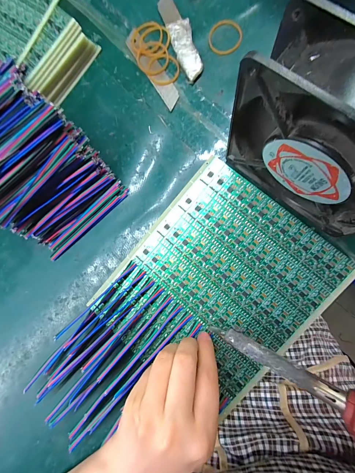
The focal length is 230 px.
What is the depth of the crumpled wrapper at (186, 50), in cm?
23.4
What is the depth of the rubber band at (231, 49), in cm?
23.1
